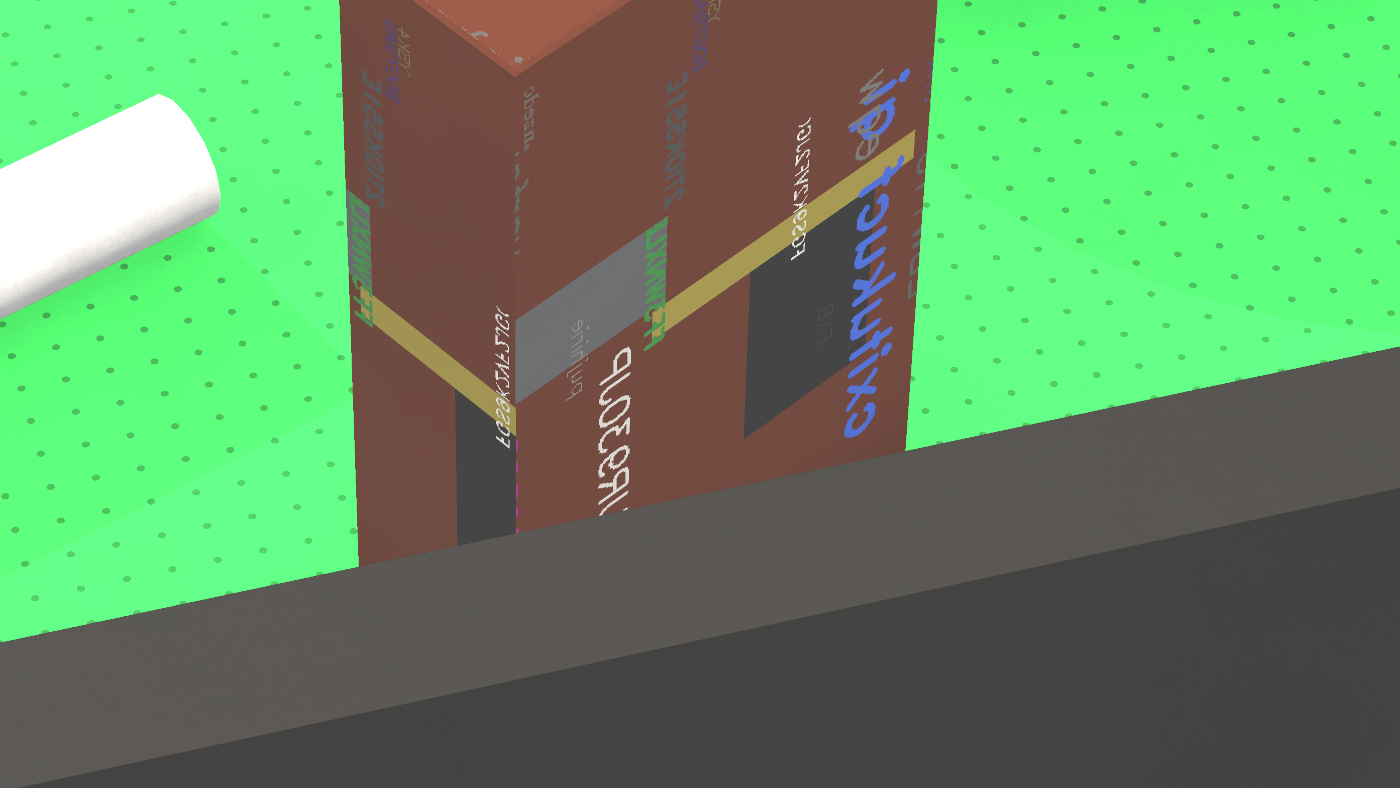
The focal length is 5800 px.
How far does the camera sit from the spot at (275,401)? Reply in plain English. Answer: 41.4 inches, roughly.
Q: distance between the spot at (313,238) and the spot at (1200,365)? Reply in plain English. Answer: Close to 6.5 inches.
For this image, determine the depth of the spot at (623,501). Reply in plain English. Answer: 38.0 inches.
Give me the direct distance from the spot at (903,417) to the spot at (275,401). Reply in plain English. Answer: Around 4.6 inches.
